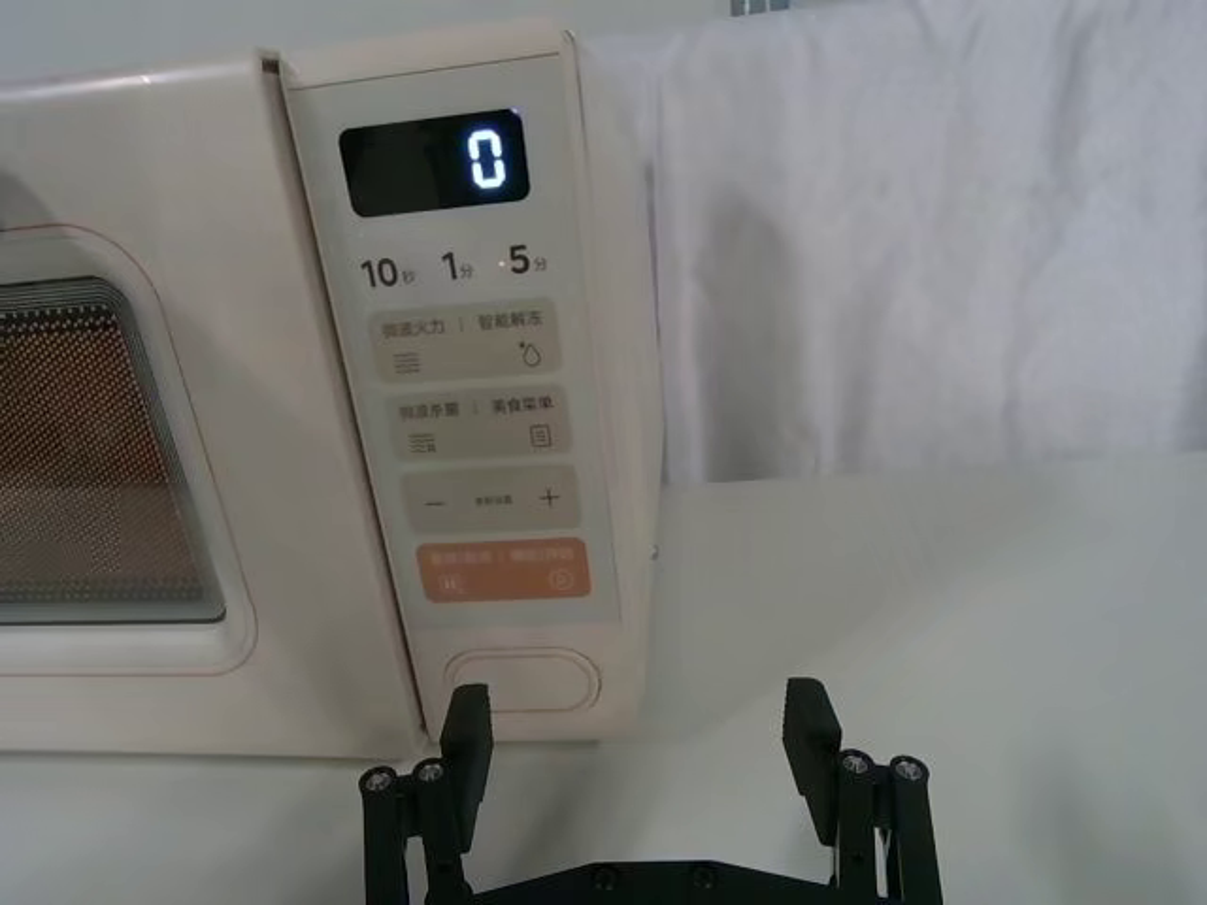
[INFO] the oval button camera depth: 26.9 centimeters.
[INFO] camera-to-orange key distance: 25.2 centimeters.
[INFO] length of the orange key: 5.8 centimeters.
